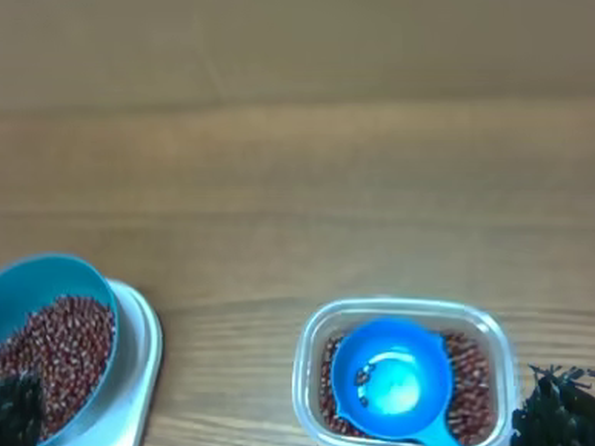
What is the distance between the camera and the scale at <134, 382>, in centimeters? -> 44.6
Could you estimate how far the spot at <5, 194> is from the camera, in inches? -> 24.7
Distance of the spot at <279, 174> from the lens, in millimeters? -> 568
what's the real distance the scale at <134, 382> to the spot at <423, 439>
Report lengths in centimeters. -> 25.5
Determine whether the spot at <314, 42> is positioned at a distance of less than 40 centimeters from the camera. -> No
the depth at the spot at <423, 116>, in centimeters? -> 57.4
